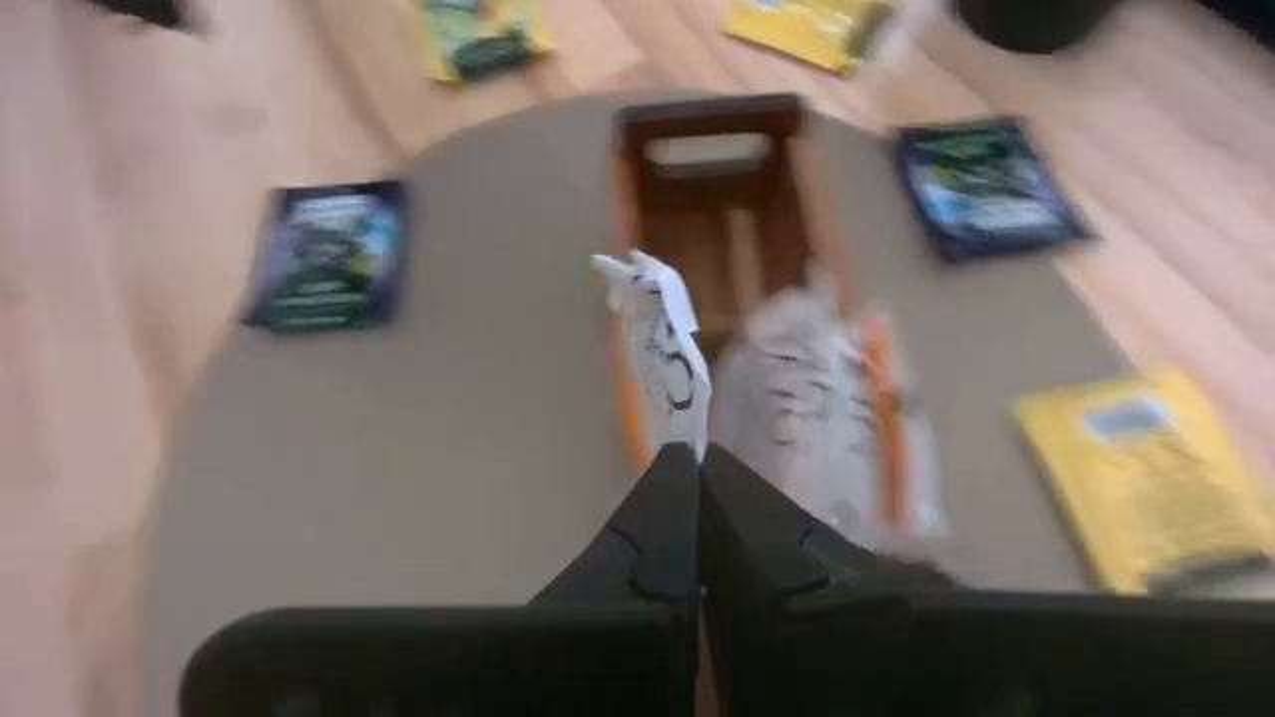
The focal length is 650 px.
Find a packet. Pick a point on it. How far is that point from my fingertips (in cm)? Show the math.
Where the fingertips would meet: at (696, 472), depth ≈ 10.9 cm
Packet: at (821, 30), depth ≈ 32.8 cm
Ahead = object depth - fingertip depth = 32.8 - 10.9 = 21.9 cm
Right of the fingertips ≈ 8.6 cm
Down from the fingertips ≈ -18.7 cm
Distance = √(ahead² + right² + down²) = √(21.9² + 8.6² + (-18.7)²) = 30.1 cm
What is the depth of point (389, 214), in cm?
29.4
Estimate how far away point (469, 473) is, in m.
0.248
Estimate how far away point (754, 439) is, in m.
0.171
